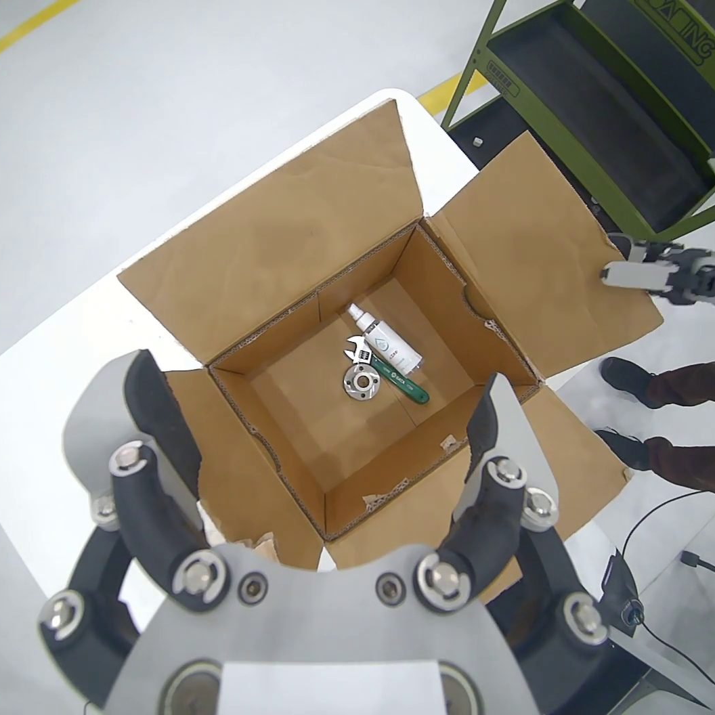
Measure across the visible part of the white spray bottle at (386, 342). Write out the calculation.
Actual span: about 13.8 cm
Edges: (349, 307), (415, 369)
Span in the image = sqrt((415 - 349)^2 + (369 - 307)^2) = 91 px
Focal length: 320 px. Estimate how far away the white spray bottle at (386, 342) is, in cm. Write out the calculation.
Distance from the camera = focal length * actual span / span in the image = 320 * 13.8 / 91 = 48.5 cm
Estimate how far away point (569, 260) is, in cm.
30.4
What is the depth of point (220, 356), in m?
0.367
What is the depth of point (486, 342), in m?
0.405
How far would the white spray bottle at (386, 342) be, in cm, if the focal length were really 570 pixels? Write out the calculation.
Distance from the camera = focal length * actual span / span in the image = 570 * 13.8 / 91 = 86.4 cm
